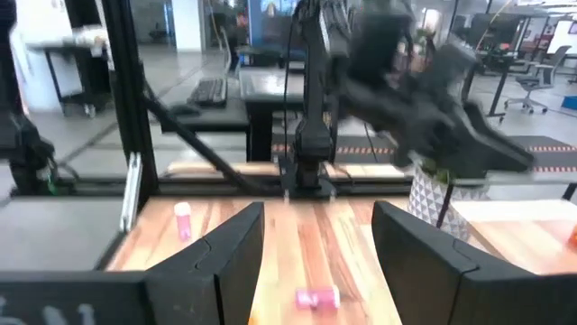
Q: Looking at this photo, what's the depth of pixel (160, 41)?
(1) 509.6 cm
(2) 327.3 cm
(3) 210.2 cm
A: (1)
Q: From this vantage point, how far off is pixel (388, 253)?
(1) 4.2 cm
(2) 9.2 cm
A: (2)
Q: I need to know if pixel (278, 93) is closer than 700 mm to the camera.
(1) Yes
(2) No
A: (2)
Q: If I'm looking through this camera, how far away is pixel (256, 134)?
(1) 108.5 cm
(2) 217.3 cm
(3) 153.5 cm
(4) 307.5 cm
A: (1)
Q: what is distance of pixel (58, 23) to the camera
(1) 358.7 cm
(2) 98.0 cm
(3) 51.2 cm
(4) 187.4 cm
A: (1)
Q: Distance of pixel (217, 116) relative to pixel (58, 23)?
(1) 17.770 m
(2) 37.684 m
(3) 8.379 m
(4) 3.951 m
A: (4)
